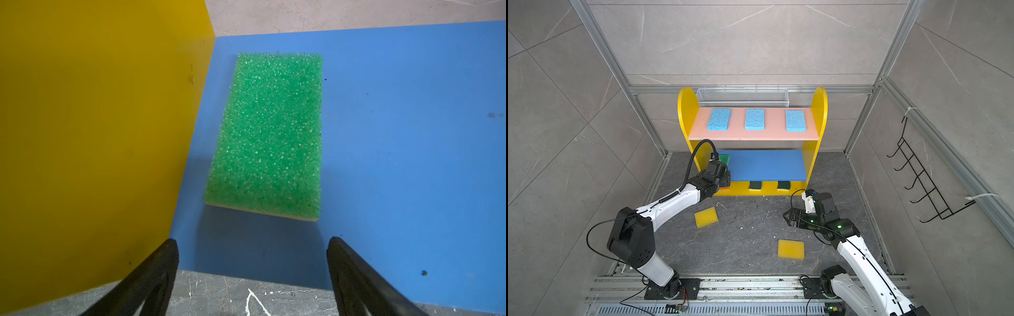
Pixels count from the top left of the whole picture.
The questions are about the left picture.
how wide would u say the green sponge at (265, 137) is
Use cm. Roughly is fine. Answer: The width across the green sponge at (265, 137) works out to 7 cm.
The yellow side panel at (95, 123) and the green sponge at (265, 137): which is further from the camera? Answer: Out of the yellow side panel at (95, 123) and the green sponge at (265, 137), the one further from the camera is the green sponge.
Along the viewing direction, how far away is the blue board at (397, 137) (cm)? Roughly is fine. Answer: The distance from the camera to the blue board at (397, 137) is 12 cm.
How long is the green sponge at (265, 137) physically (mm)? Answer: The overall length of the green sponge at (265, 137) works out to 113 mm.
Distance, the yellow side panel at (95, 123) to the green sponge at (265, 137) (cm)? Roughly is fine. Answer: The distance from the yellow side panel at (95, 123) to the green sponge at (265, 137) is 8 cm.
